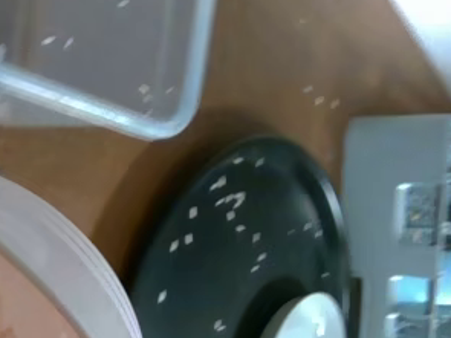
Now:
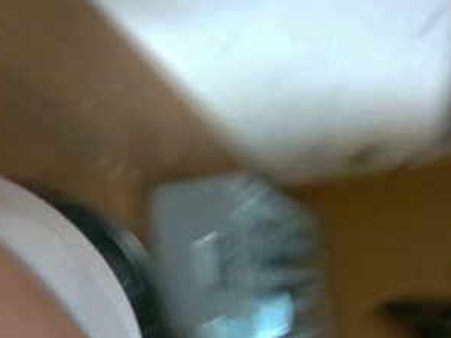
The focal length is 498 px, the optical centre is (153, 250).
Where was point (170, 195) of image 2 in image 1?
[365, 128]
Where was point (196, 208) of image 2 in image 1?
[397, 150]
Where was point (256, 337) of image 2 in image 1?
[434, 298]
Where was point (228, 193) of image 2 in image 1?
[441, 137]
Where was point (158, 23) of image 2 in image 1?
out of view
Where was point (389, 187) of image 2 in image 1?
out of view
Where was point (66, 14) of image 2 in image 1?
out of view
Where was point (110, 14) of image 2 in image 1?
out of view
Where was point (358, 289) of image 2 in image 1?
out of view
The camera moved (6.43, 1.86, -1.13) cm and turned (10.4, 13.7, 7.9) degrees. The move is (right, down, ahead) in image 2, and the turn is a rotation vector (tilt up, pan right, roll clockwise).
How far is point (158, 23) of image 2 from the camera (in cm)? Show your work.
In image 1: out of view, so can't triangulate
Depth by eye ≈ 59.7 cm
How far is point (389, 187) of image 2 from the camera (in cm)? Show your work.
In image 1: out of view, so can't triangulate
Depth by eye ≈ 102.3 cm
